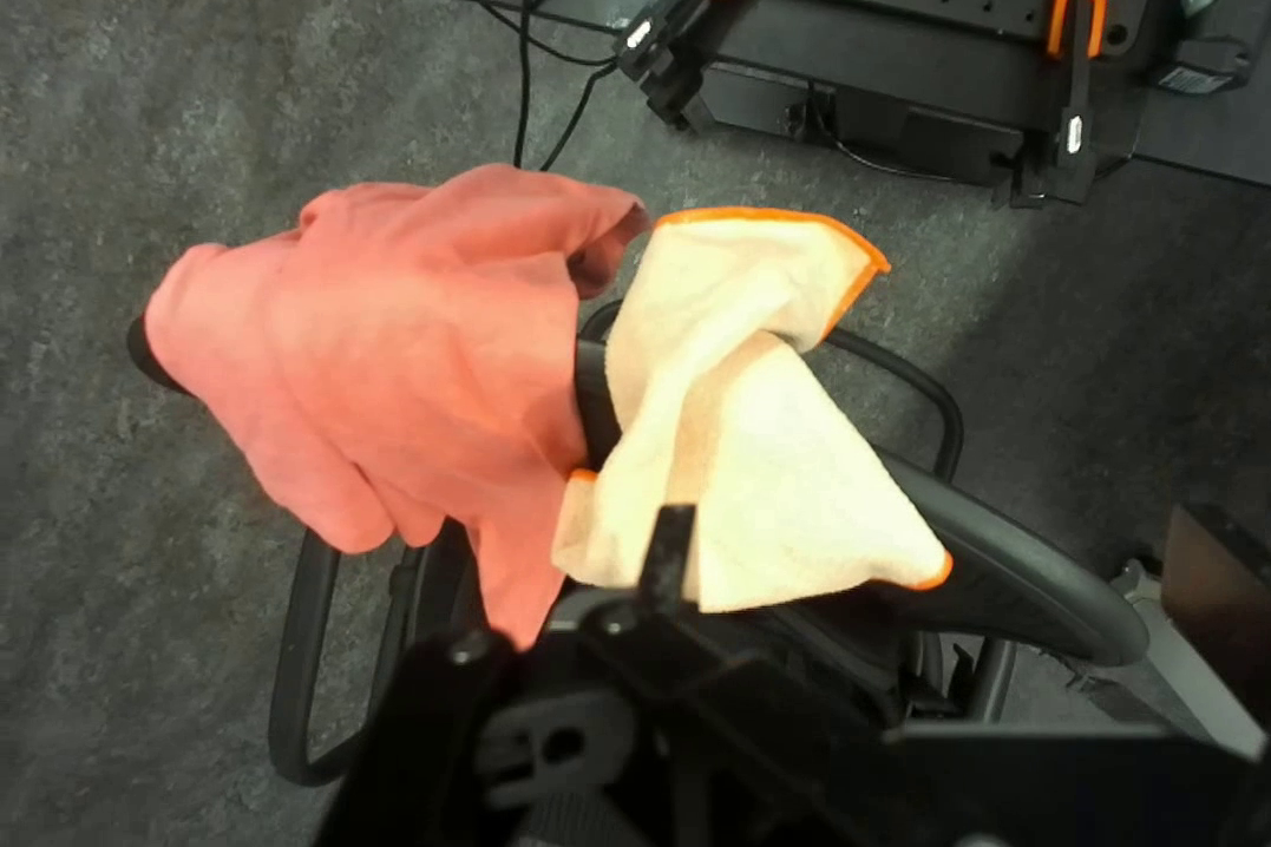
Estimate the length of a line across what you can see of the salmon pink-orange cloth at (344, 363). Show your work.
Actual span ≈ 19.9 cm
Edge pixels: (145, 315), (579, 420)
Span in pixels = √((579 - 145)² + (420 - 315)²) = 447 px
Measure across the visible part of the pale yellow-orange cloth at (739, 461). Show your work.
Actual span ≈ 16.8 cm
Edge pixels: (711, 209), (756, 606)
Span in pixels = √((756 - 711)² + (606 - 209)²) = 400 px
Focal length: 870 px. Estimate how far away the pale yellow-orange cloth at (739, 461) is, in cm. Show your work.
Depth = focal length · actual span / span in pixels = 870 · 16.8 / 400 = 36.5 cm
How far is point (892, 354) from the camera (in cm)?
129.3
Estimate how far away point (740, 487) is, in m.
0.346
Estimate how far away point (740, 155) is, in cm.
127.9
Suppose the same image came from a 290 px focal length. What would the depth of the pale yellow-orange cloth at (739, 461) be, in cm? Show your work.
Depth = focal length · actual span / span in pixels = 290 · 16.8 / 400 = 12.2 cm
